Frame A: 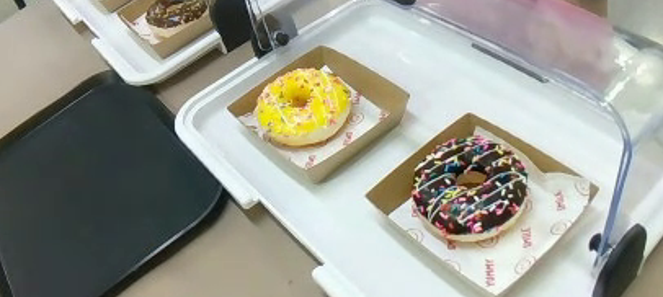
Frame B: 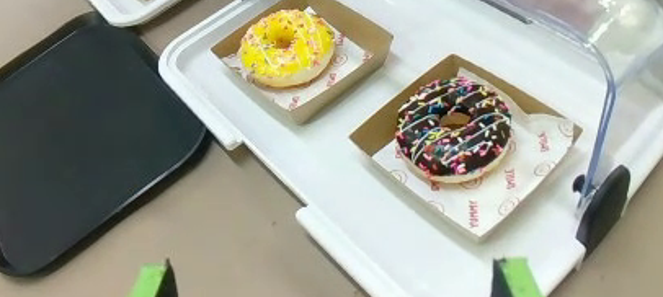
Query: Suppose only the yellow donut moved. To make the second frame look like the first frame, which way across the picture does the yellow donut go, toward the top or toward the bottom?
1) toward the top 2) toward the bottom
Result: 2
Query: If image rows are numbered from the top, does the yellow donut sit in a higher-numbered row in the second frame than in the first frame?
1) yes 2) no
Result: 2
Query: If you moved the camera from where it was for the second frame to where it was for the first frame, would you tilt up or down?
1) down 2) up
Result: 2
